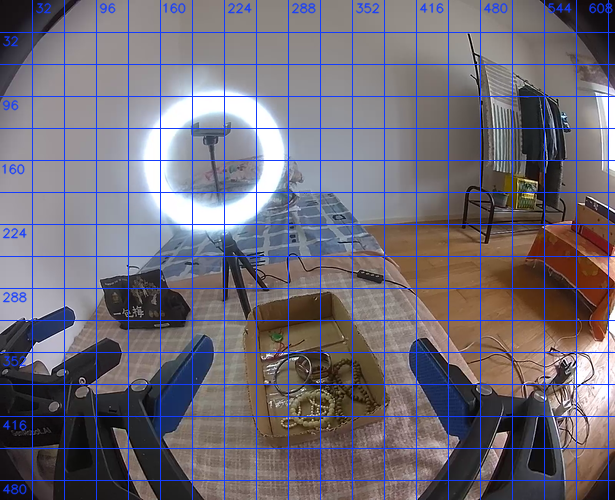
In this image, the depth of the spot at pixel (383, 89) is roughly 1.3 m.
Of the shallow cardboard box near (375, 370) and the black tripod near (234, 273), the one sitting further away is the black tripod.
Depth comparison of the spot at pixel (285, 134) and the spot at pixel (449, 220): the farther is the spot at pixel (449, 220).
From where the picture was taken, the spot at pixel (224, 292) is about 0.6 m away.
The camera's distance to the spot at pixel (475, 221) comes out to 1.7 m.
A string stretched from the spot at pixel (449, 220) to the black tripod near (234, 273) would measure 2.0 m.
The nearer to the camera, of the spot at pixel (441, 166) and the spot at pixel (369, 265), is the spot at pixel (369, 265).
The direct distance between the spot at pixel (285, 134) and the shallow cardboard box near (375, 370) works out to 1.6 m.
